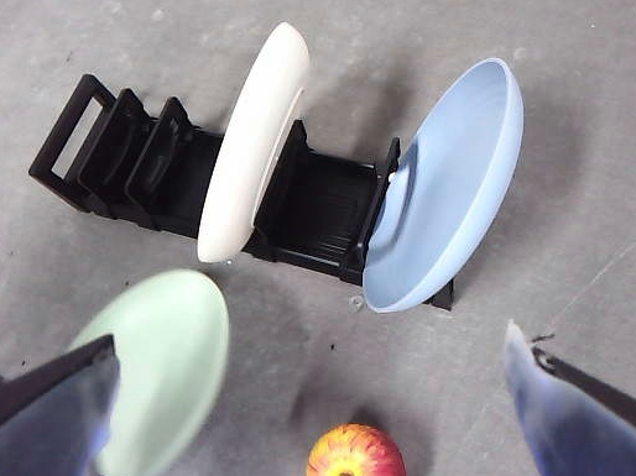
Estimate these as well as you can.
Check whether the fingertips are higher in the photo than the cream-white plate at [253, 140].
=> Nope.
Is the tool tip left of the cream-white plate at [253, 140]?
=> nope
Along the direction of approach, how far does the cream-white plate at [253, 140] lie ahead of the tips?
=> It's 25 cm.
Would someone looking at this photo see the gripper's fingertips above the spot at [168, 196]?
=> Nope.
